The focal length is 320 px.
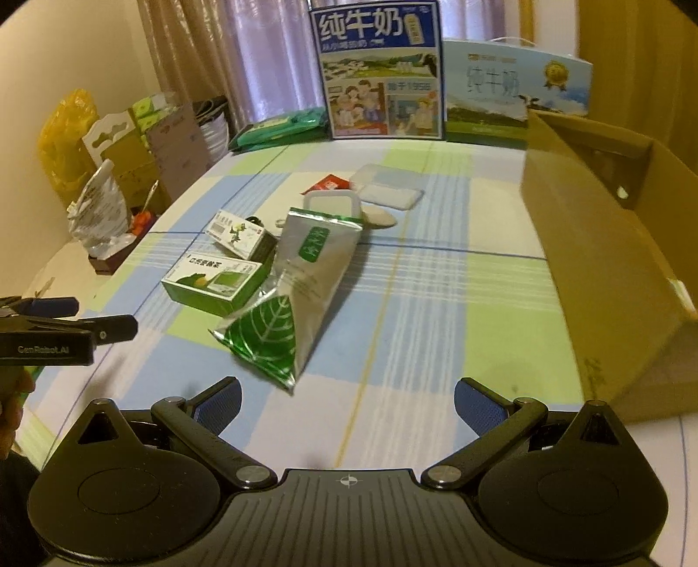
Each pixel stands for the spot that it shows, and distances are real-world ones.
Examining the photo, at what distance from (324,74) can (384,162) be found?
0.701 feet

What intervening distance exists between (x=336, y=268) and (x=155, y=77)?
6.589ft

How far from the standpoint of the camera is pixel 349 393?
0.243 meters

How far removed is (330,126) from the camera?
0.578 metres

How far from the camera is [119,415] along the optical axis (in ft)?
0.224

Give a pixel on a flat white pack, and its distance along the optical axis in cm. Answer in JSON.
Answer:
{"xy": [393, 194], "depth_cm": 42.6}

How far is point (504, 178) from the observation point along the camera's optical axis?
1.426ft

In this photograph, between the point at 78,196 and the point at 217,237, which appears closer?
the point at 217,237

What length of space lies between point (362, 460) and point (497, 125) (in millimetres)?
567

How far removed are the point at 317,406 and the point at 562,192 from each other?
0.952 feet

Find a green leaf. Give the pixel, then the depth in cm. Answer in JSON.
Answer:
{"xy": [301, 284], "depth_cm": 27.3}

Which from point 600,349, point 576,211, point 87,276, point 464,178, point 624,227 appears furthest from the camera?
point 87,276

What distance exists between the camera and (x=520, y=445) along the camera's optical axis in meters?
0.069

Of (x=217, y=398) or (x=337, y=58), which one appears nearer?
(x=217, y=398)

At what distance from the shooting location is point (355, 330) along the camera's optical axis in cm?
28.5

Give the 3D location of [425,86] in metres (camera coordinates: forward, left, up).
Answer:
(0.472, -0.138, 0.376)

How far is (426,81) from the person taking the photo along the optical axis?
18.28 inches

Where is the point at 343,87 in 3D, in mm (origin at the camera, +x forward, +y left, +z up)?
(509, 7, 393)

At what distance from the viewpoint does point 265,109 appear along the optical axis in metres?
1.446
